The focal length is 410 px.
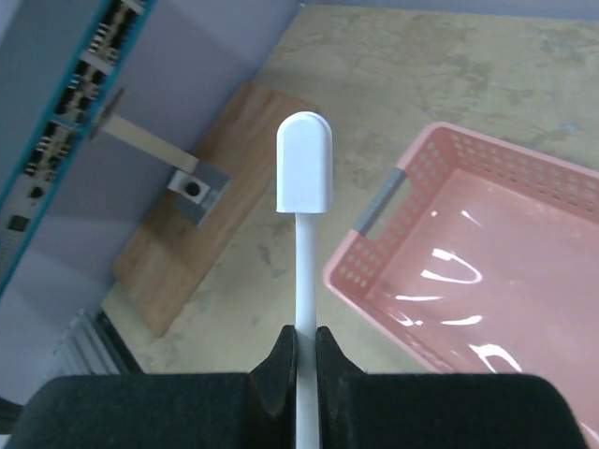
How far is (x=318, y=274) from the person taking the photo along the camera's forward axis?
0.525 metres

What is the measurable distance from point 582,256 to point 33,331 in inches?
33.70

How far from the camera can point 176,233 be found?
708mm

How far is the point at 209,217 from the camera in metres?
0.675

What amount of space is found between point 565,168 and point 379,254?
200 mm

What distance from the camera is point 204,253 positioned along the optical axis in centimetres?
64.6

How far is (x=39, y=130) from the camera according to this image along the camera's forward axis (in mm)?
393

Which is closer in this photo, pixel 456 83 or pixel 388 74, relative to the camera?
pixel 456 83

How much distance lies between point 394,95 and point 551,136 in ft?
0.721

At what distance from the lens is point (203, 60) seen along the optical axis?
741 mm

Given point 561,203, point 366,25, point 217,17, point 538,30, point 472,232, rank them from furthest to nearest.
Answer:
point 217,17, point 366,25, point 538,30, point 472,232, point 561,203

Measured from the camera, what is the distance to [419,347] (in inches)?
16.03

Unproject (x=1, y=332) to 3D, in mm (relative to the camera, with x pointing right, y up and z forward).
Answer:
(-516, -187, 714)

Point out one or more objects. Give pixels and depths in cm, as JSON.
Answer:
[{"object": "toothbrush", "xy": [305, 178], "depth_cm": 11.3}]

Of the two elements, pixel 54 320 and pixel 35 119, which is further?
pixel 54 320

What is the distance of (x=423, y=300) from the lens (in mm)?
436

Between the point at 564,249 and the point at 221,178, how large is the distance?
20.04 inches

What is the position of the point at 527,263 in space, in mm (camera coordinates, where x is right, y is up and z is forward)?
(226, -39, 392)
